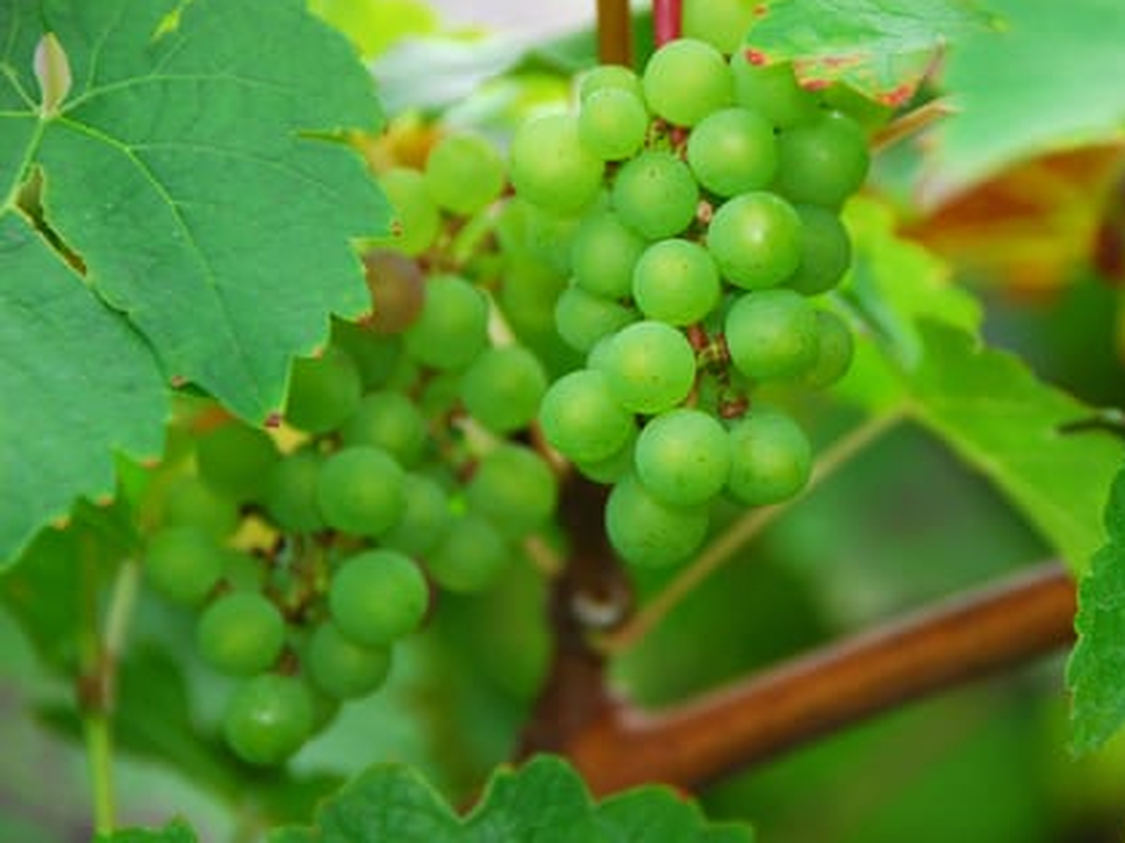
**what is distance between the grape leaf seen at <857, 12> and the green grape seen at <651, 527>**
Around 0.070m.

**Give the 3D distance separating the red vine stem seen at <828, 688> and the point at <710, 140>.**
Around 0.128m.

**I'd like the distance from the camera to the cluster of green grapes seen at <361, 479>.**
Around 0.408m.

